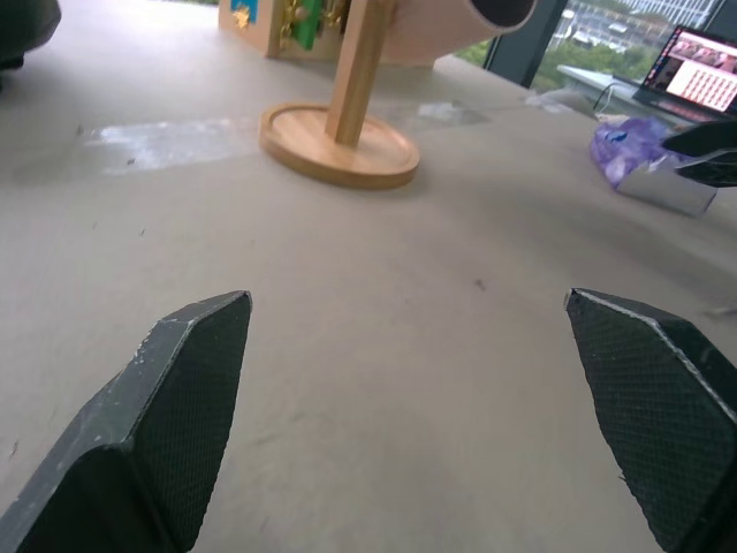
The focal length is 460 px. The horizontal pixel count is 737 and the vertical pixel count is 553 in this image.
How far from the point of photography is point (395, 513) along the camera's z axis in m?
0.13

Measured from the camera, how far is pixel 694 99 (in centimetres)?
134.0

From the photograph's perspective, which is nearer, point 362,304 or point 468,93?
point 362,304

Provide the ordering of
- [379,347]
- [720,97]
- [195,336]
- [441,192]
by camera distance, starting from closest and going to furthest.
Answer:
[195,336] → [379,347] → [441,192] → [720,97]

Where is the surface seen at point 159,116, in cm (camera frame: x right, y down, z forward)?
(-14.0, -10.6, 30.0)

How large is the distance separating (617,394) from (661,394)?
1.1 cm

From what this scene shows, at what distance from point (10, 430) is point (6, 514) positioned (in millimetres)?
91

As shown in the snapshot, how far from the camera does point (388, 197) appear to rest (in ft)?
0.98

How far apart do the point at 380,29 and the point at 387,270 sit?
16.1 centimetres

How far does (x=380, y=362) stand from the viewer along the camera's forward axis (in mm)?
176

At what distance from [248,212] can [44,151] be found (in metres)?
0.11

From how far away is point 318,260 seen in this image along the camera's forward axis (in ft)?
0.72

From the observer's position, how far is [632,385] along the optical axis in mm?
74

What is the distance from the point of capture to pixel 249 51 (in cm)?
48.4

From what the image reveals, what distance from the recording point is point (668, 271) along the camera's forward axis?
1.049 ft

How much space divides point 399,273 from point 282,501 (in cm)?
12.9

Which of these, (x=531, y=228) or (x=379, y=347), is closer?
(x=379, y=347)

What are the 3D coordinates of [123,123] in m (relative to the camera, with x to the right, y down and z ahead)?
(-0.152, -0.094, 0.279)

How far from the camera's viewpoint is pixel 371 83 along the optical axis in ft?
1.01

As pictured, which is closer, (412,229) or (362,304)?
(362,304)

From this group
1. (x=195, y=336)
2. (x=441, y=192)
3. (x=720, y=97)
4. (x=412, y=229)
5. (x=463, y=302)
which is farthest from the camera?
(x=720, y=97)

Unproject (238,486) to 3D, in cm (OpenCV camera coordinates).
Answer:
(-3.6, 5.8, 12.3)
